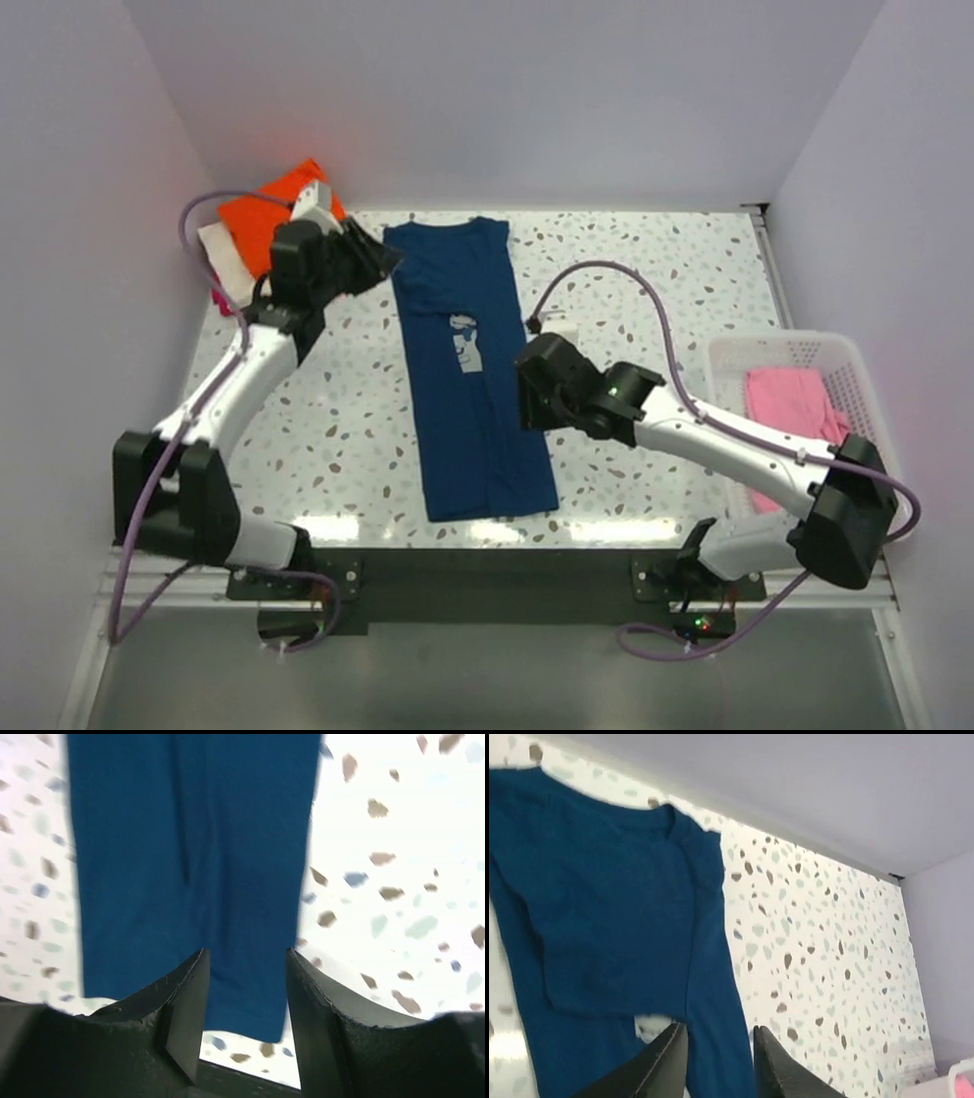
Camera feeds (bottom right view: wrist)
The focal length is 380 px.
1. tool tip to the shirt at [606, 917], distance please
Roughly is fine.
10 inches
